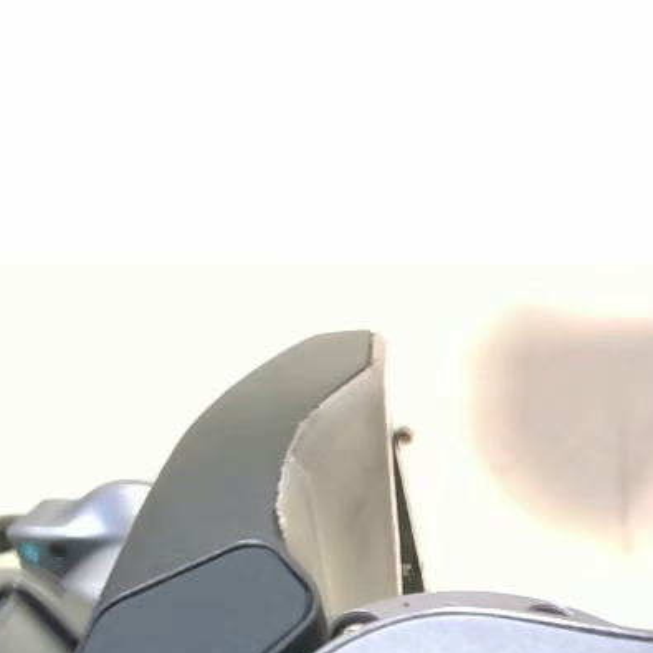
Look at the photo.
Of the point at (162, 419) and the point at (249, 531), the point at (162, 419) is lower.
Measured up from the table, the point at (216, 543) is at 182 millimeters.
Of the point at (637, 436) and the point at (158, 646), the point at (637, 436) is lower.
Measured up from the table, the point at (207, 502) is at 176 millimeters.
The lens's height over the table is 235 millimeters.
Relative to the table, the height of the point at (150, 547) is 183 millimeters.
